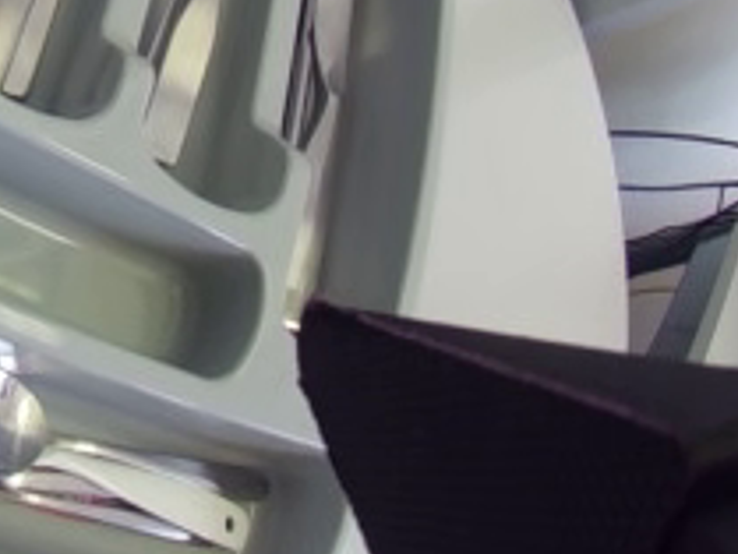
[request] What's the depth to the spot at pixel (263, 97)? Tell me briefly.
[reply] Depth: 28.4 centimeters.
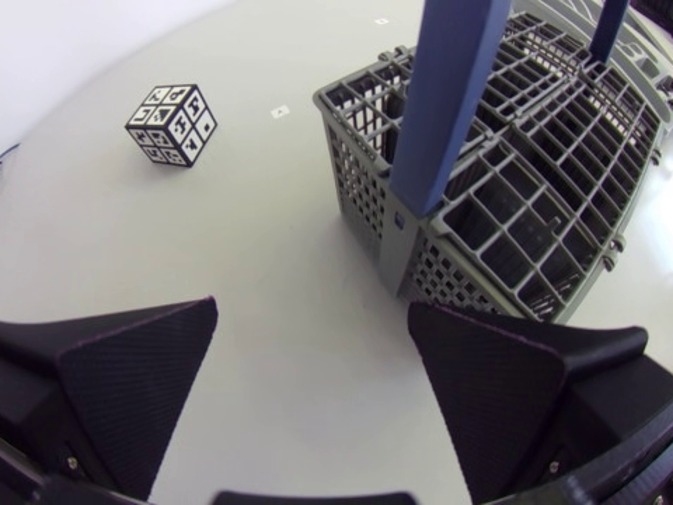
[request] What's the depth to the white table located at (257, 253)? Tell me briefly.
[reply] Depth: 24.3 centimeters.
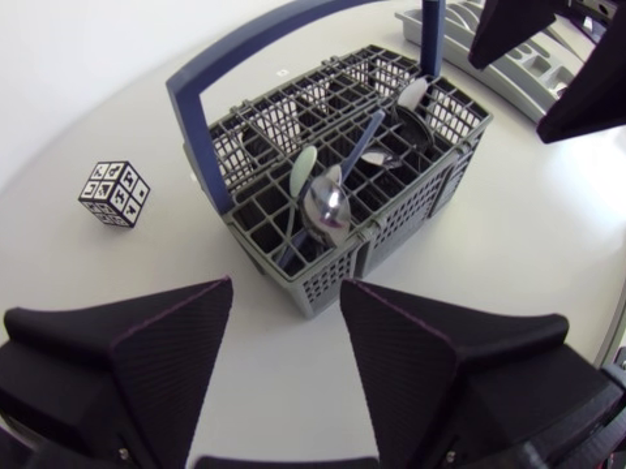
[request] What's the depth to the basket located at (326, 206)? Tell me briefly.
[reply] Depth: 15.1 centimeters.
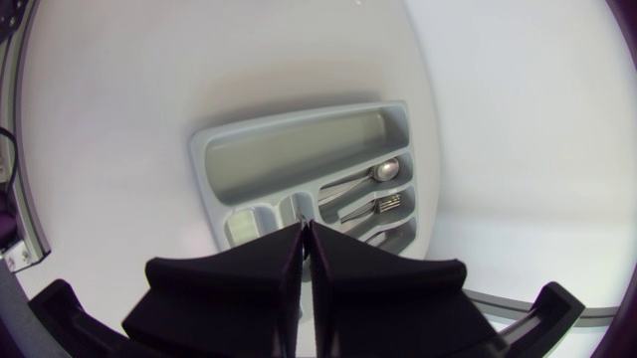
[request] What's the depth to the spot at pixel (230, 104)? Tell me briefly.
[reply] Depth: 25.4 centimeters.
